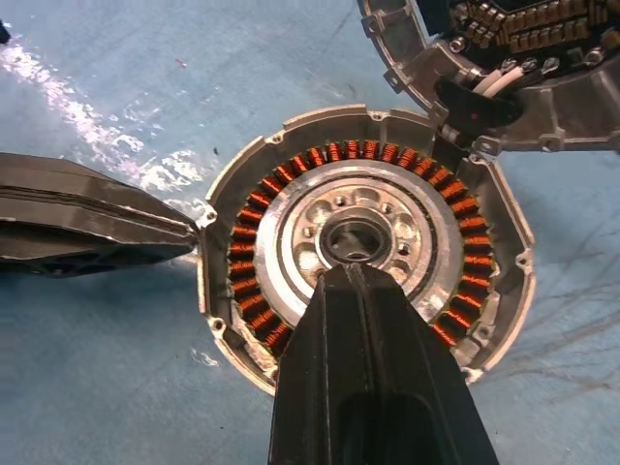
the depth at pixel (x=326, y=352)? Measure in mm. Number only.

65

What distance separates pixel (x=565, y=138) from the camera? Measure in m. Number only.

0.094

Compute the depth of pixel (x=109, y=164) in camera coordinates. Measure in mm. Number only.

173

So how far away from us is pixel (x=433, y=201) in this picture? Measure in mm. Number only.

116

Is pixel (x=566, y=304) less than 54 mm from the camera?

no

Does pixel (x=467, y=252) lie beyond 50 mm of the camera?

yes

